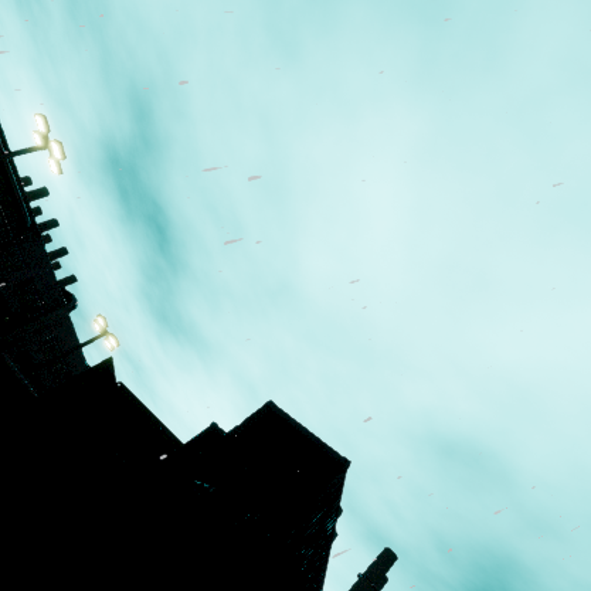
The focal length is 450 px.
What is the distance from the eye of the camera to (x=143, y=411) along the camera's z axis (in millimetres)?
9648

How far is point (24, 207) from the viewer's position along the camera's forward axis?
41.1m

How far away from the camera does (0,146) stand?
37675 millimetres

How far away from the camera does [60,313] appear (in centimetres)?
4752

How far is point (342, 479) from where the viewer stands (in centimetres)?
1029

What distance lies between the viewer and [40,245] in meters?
44.9
